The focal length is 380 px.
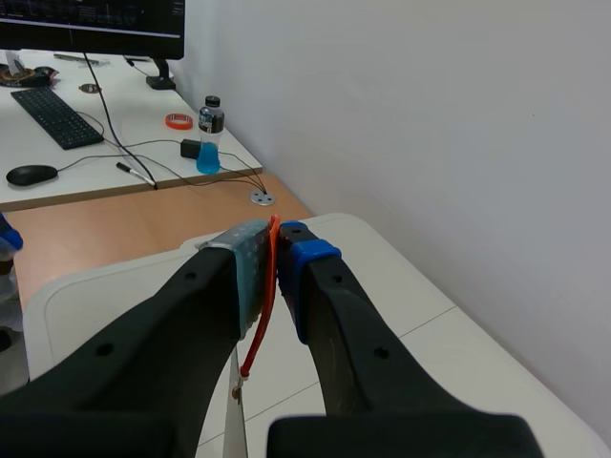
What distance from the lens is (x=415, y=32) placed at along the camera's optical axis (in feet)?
2.240

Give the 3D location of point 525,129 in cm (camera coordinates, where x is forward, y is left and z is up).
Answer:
(57.1, -33.1, 15.1)

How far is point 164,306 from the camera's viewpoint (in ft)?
0.248

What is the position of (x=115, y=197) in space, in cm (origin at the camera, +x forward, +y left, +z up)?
(93.7, 49.5, 7.2)

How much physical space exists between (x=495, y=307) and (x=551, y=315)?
9.3 centimetres

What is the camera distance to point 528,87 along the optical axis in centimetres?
55.4

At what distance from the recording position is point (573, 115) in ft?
1.701

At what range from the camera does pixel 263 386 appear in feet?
1.411

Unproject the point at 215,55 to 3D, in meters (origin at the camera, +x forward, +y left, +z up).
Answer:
(1.318, 0.340, 0.607)

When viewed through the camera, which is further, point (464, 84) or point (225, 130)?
point (225, 130)

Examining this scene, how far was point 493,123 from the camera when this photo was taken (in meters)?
0.609

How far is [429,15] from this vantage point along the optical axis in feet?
2.145

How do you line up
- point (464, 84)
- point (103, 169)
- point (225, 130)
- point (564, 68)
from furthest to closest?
point (225, 130)
point (103, 169)
point (464, 84)
point (564, 68)

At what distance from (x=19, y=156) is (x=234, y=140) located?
608 millimetres

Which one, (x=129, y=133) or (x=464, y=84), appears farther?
(x=129, y=133)

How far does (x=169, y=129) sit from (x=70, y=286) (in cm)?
90.4

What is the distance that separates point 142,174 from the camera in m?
1.022

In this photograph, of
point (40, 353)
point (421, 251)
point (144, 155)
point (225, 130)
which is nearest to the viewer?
point (40, 353)

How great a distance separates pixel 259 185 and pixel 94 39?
70.6cm

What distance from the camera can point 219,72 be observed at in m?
1.321

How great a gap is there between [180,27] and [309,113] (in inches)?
25.33

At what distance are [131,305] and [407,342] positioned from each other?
1.217 ft

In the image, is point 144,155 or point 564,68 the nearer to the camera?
point 564,68
